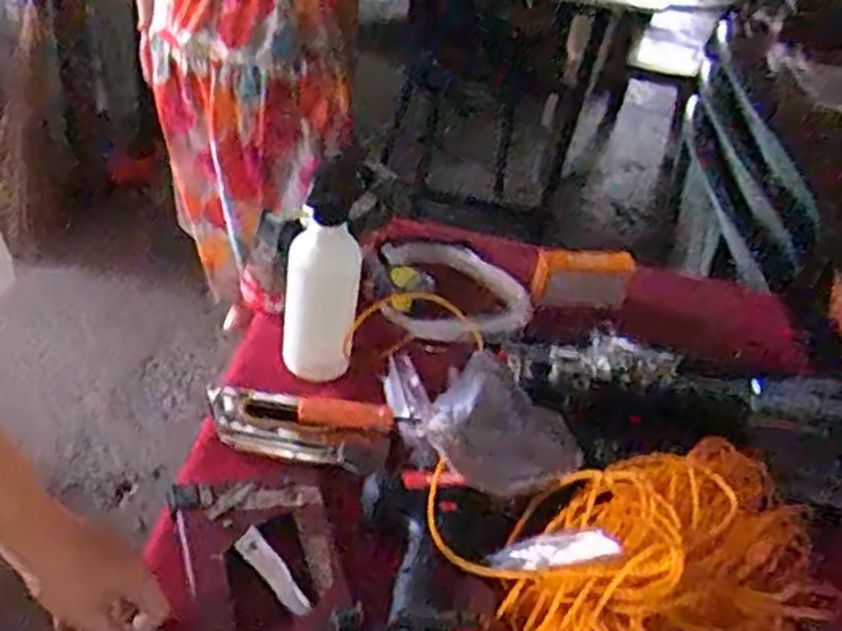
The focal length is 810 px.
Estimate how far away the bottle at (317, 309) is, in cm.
79.8
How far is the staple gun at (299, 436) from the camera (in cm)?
74.9
